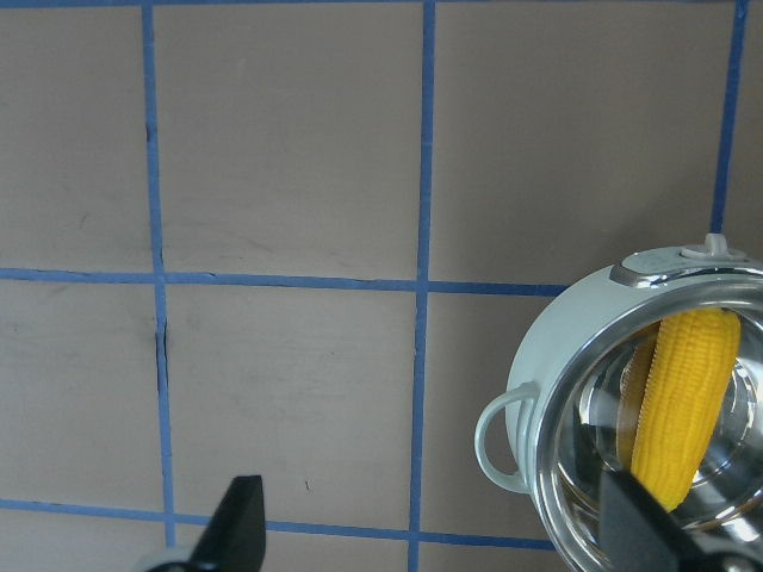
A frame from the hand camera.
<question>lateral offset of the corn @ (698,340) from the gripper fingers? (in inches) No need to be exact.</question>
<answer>right by 8 inches</answer>
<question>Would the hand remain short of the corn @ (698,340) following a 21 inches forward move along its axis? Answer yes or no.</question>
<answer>no</answer>
